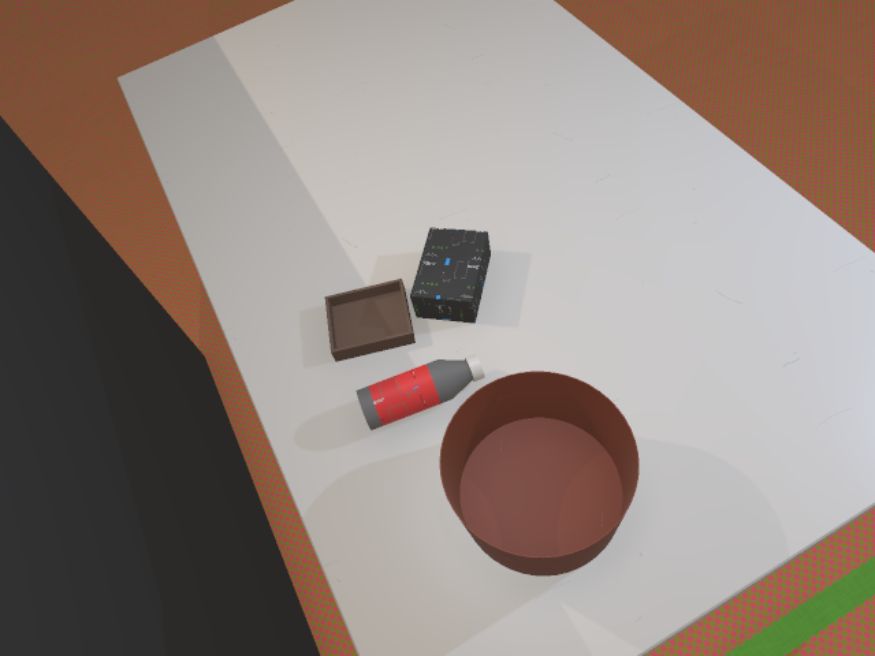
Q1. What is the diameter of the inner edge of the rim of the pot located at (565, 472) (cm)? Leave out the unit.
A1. 18.5

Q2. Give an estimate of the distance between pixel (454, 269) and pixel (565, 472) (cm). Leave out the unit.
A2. 28.1

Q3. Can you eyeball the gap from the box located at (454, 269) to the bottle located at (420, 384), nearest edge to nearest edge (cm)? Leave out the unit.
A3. 6.2

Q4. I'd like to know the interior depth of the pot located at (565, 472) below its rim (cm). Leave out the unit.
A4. 9.2

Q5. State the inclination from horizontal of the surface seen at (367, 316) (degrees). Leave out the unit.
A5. 0

